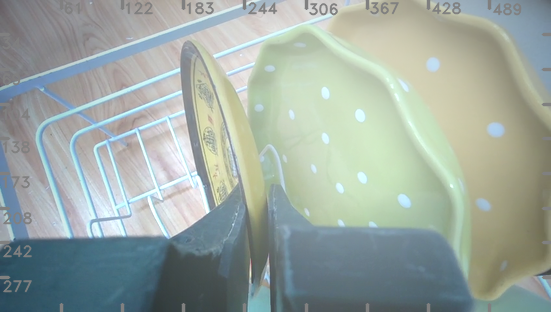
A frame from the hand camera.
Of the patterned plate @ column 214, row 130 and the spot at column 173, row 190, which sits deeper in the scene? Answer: the spot at column 173, row 190
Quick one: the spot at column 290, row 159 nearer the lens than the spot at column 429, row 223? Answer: no
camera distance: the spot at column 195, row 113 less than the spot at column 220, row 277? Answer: no
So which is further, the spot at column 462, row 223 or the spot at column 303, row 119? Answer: the spot at column 303, row 119
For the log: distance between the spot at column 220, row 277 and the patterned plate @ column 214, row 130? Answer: about 13.9 cm
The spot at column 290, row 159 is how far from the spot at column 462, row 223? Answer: about 13.7 cm
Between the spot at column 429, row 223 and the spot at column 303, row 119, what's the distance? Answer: about 10.1 cm
